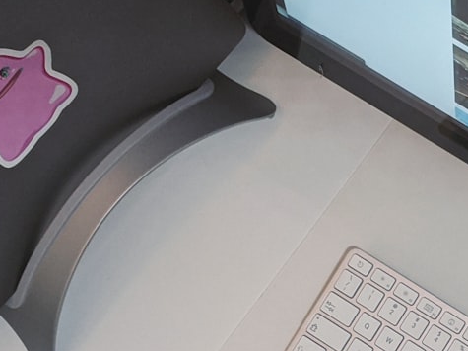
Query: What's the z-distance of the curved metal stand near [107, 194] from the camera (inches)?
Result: 39.3 inches
